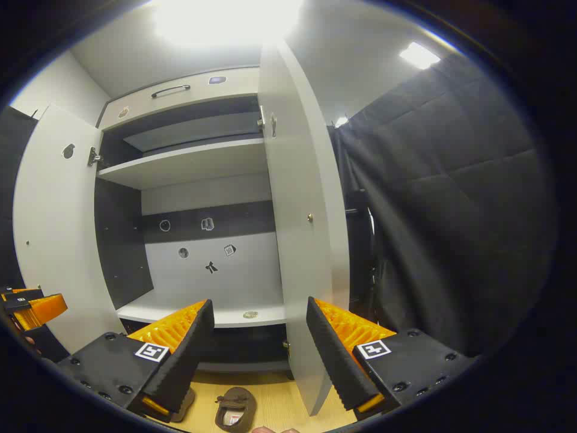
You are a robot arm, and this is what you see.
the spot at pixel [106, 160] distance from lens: 34.5 cm
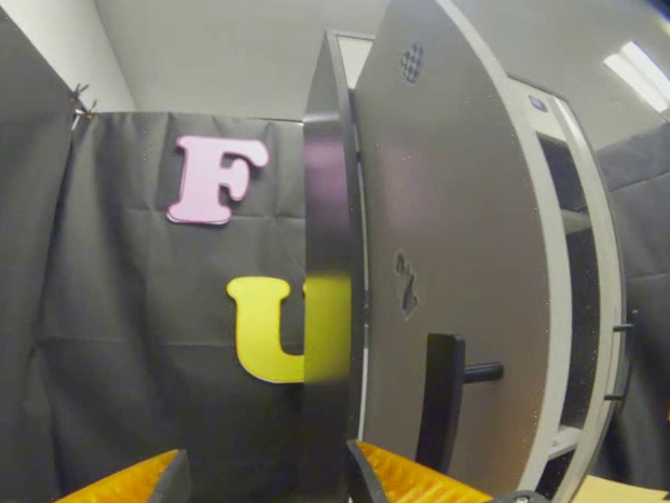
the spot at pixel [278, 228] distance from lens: 100.2 cm
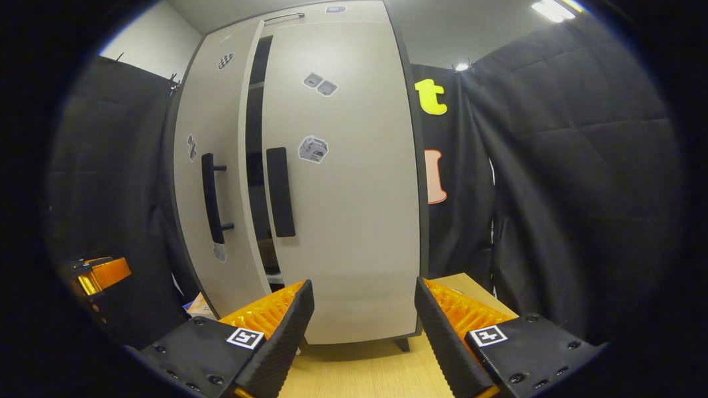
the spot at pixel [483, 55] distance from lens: 87.6 cm
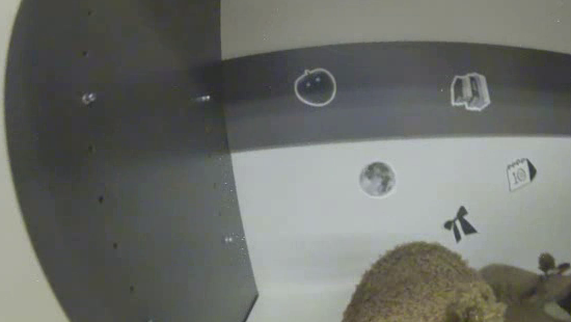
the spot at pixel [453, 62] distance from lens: 40.1 cm
